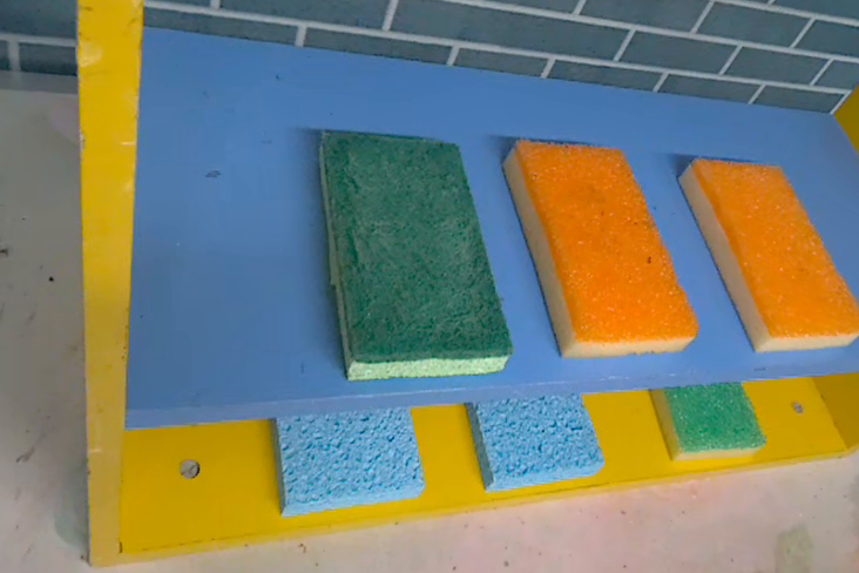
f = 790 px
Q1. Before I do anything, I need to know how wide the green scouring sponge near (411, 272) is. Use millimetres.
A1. 71

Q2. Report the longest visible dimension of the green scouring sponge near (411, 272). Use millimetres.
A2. 116

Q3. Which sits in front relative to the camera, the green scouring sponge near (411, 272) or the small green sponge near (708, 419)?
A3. green scouring sponge

